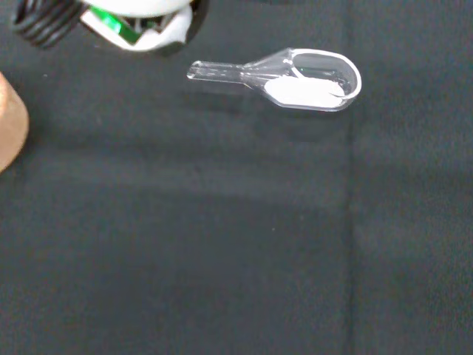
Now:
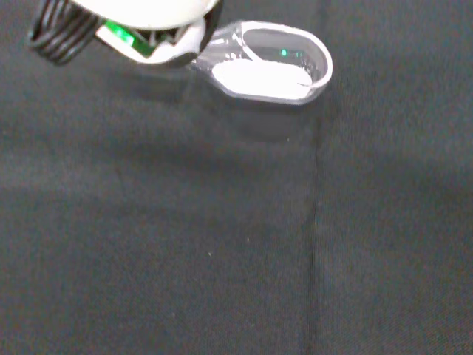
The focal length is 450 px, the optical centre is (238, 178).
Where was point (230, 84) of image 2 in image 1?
[279, 97]
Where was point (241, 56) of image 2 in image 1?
[288, 75]
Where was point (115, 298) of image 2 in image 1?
[206, 262]
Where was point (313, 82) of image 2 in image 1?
[346, 94]
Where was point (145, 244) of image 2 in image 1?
[224, 223]
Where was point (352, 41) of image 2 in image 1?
[373, 58]
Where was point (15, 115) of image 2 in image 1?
[114, 126]
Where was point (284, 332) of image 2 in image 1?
[334, 284]
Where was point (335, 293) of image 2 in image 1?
[370, 255]
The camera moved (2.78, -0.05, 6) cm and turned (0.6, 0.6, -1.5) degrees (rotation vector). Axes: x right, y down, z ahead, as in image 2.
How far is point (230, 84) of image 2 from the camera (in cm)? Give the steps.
In image 1: (279, 97)
Lens distortion: small
Without the rotation = (279, 97) rotated by (-0.6, -0.6, 1.5) degrees = (276, 103)
Disparity in x = 276 - 230 = 46 px
Pixels from centre = 276 - 238 = 38 px
Depth = (focal length × move right - pixels from centre × move ahead) / disparity = (450 × 2.78 - 38 × 6) / 46 = (1251 - 228) / 46 = 1023 / 46 = 22.2 cm
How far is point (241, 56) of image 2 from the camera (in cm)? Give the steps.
In image 1: (288, 75)
Lens distortion: small
Without the rotation = (288, 75) rotated by (-0.6, -0.6, 1.5) degrees = (286, 81)
Disparity in x = 286 - 241 = 45 px
Pixels from centre = 286 - 238 = 48 px
Depth = (focal length × move right - pixels from centre × move ahead) / disparity = (450 × 2.78 - 48 × 6) / 45 = (1251 - 288) / 45 = 963 / 45 = 21.4 cm
